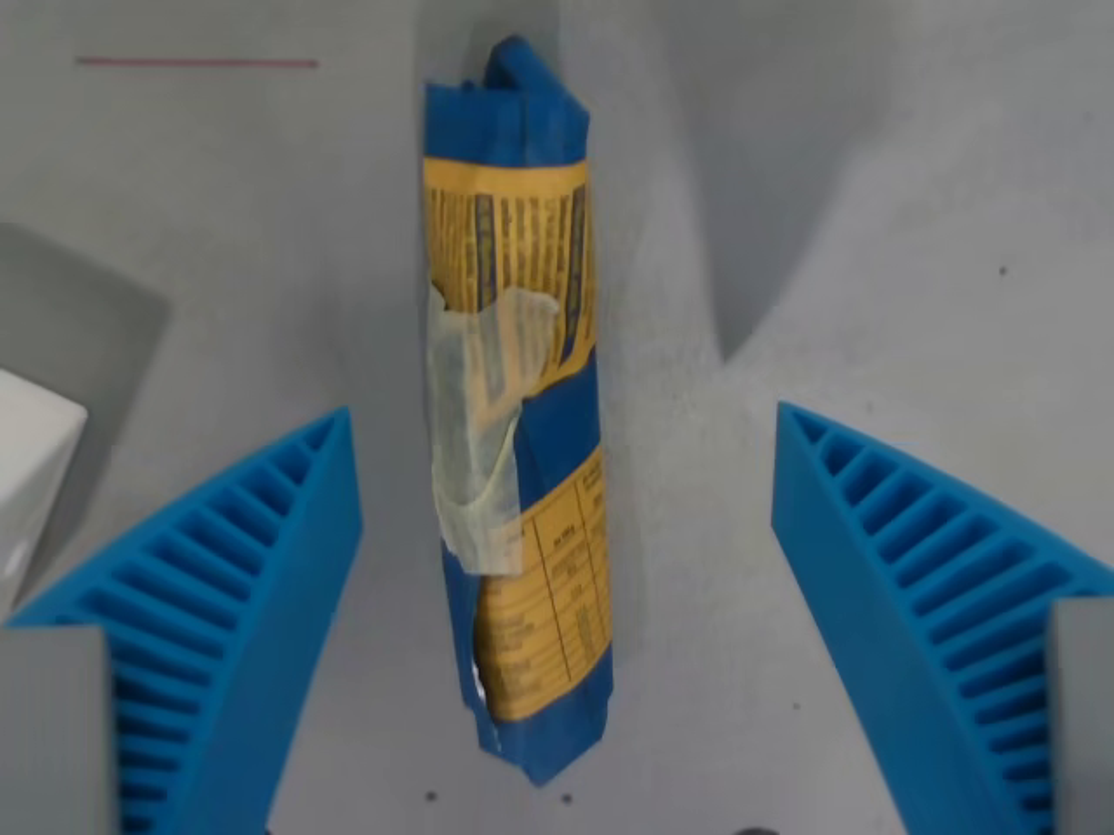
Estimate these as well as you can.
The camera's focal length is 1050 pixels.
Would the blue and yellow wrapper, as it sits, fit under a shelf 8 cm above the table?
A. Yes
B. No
A
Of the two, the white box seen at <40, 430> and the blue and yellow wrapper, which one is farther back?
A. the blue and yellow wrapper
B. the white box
B
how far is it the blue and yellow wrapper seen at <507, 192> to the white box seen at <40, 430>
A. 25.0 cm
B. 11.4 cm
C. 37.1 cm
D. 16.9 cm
B
